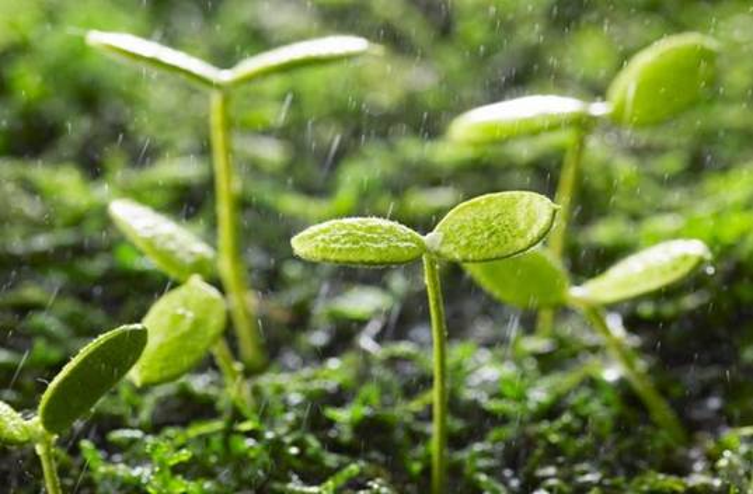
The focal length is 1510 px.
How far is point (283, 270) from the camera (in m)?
0.286
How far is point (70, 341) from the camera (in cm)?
25.4
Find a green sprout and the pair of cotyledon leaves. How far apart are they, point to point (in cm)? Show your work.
Green sprout: pixel (225, 146), depth ≈ 23.5 cm
Pair of cotyledon leaves: pixel (241, 68), depth ≈ 23.0 cm
Difference in the image plane ≈ 1.2 cm
Depth difference = 23.5 - 23.0 = 0.5 cm
Straight-line distance = √(difference in the image plane² + depth difference²) = √(1.2² + 0.5²) = 1.3 cm
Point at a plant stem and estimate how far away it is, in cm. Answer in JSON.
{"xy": [232, 239], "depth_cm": 23.6}
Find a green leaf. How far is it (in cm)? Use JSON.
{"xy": [522, 118], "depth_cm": 22.4}
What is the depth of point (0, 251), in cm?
27.8
